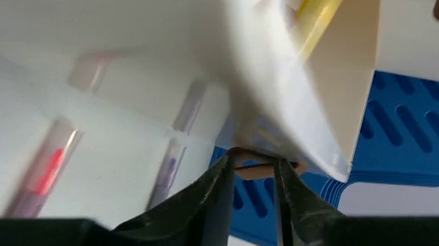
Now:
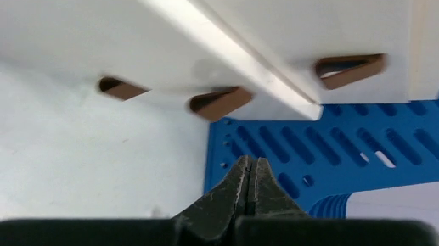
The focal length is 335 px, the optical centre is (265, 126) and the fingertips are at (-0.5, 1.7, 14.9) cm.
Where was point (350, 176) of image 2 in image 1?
[381, 154]
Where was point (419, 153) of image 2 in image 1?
out of view
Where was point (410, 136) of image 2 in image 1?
out of view
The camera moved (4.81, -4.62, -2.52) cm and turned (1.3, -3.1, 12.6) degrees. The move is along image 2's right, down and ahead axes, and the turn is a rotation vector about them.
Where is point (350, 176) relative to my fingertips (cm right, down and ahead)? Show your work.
Same point in image 1: (381, 154)
Lens distortion: small
Without the rotation = (381, 154) rotated by (-1.3, 3.1, -12.6) degrees = (406, 134)
Disparity in x = 406 - 350 = 56 px
Pixels from centre = 406 - 265 = 141 px
Depth = (focal length · move right - pixels from centre · move ahead) / disparity = (335 · 4.81 - 141 · (-2.52)) / 56 = (1611.35 - (-355.32)) / 56 = 1966.67 / 56 = 35.1 cm
Right of the camera = (x - centre x) · depth / focal length = (350 - 265) · 35.1 / 335 = 8.9 cm
Down from the camera = (y - centre y) · depth / focal length = (176 - 126) · 35.1 / 335 = 5.2 cm
From the fingertips = (right, down, depth) - fingertips = (8.9, 5.2, 35.1) - (-0.5, 1.7, 14.9) = (9.4, 3.5, 20.2) cm
Between the fingers? no
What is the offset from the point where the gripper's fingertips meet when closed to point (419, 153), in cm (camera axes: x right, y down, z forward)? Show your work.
Same point in image 1: out of view, so can't triangulate
Estimated depth ≈ 33.0 cm
Right of the camera ≈ 15.3 cm
Down from the camera ≈ 2.8 cm
From the fingertips = (right, down, depth) - fingertips = (15.3, 2.8, 33.0) - (-0.5, 1.7, 14.9) = (15.8, 1.1, 18.1) cm
Between the fingers? no
